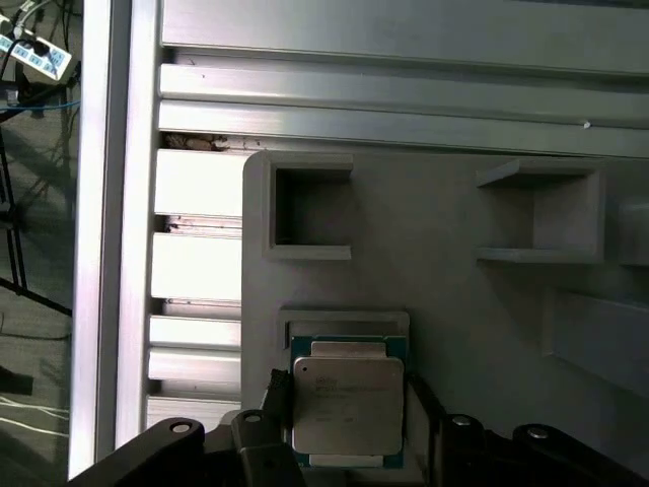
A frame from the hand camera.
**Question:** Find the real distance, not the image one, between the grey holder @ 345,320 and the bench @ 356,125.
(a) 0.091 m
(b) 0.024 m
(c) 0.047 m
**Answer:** (a)

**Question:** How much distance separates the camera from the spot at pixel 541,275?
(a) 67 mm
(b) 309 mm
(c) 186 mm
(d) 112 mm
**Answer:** (c)

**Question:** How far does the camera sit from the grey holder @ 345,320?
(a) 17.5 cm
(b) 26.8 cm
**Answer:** (a)

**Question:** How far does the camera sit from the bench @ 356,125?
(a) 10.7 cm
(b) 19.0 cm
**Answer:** (b)

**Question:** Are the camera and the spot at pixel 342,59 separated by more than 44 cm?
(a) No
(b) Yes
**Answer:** (a)

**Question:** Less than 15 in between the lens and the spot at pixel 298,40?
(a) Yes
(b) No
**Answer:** (a)

